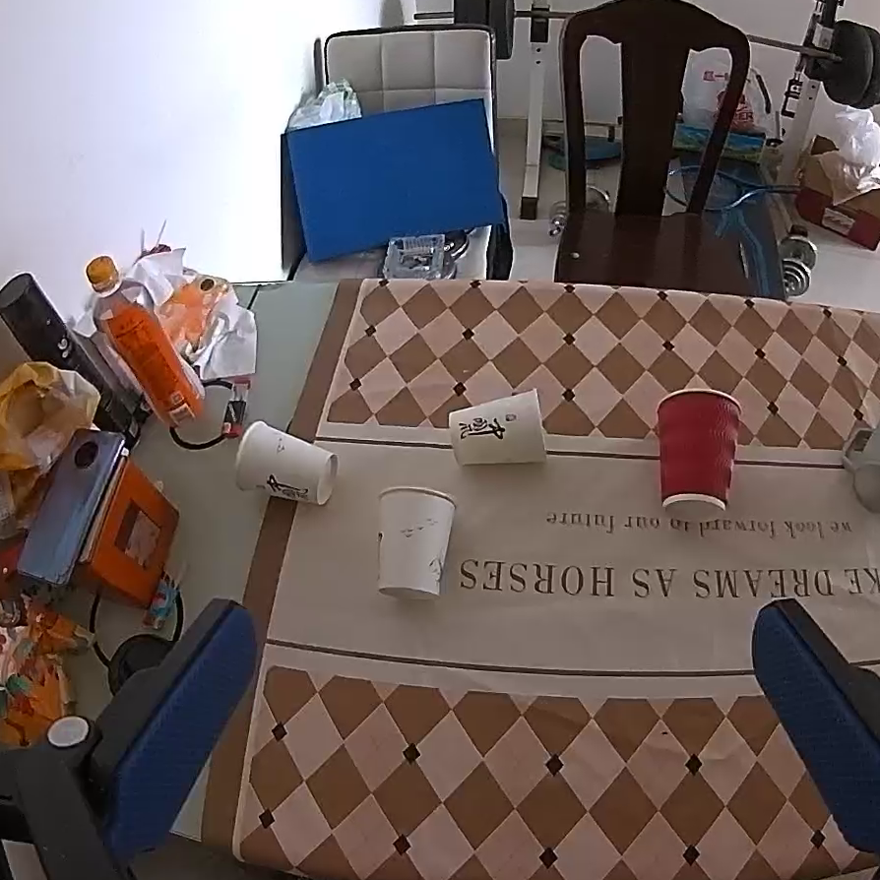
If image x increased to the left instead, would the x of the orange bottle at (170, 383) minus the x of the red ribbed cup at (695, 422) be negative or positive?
positive
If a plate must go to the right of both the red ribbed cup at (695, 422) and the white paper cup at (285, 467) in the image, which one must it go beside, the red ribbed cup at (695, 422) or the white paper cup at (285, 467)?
the red ribbed cup
